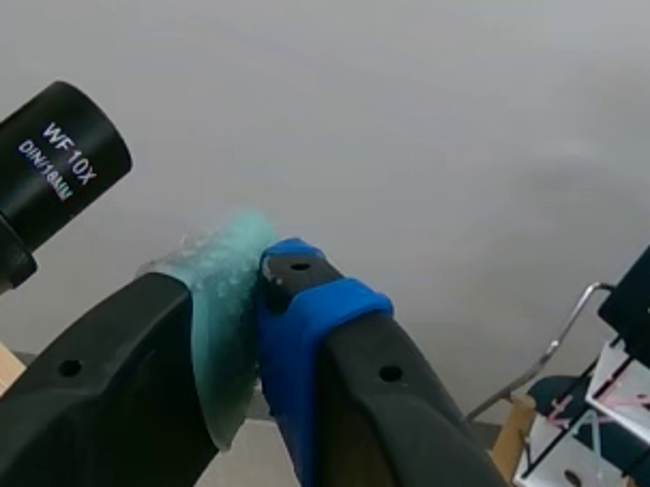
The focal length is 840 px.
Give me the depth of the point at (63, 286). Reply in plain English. From the look of it, the point at (63, 286) is 140 cm from the camera.
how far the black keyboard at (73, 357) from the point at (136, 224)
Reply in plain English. I don't see the black keyboard anywhere in the frame.
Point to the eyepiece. (35, 181)
